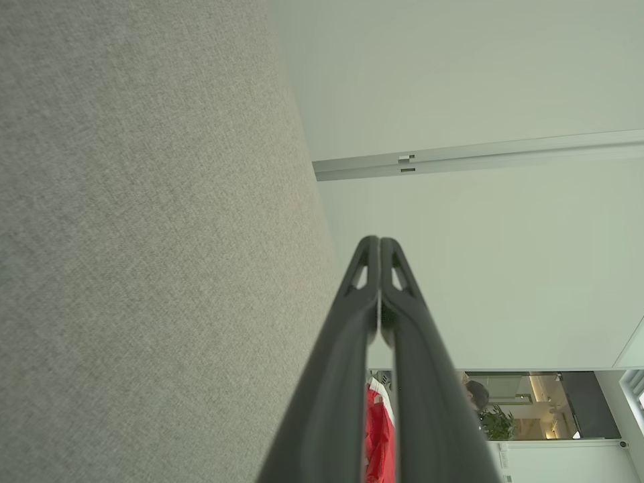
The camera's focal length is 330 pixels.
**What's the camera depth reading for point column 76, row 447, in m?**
approximately 0.131 metres

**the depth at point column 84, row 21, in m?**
approximately 0.130 metres

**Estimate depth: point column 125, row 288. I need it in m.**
approximately 0.148 metres

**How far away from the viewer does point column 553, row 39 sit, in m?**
approximately 0.509 metres

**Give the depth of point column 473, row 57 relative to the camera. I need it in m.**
approximately 0.549 metres

